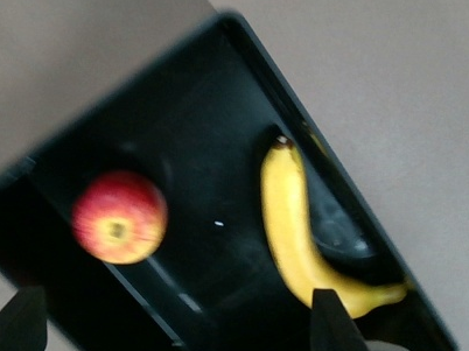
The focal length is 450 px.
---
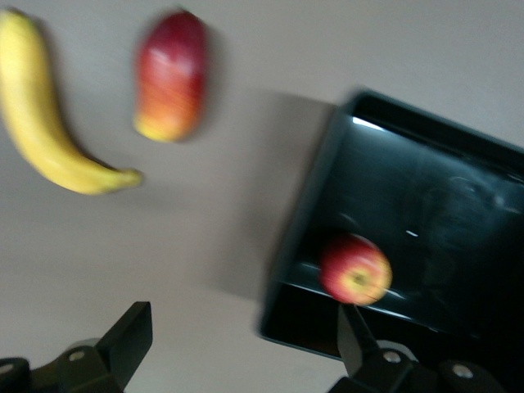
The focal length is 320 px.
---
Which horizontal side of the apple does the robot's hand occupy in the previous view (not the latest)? Right
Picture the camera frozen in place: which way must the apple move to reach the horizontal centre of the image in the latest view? Left
